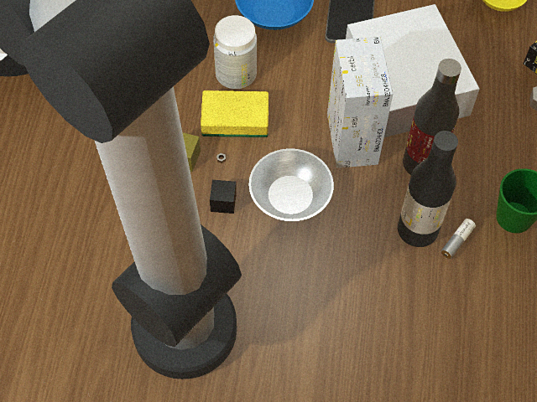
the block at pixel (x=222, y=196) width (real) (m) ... 0.04
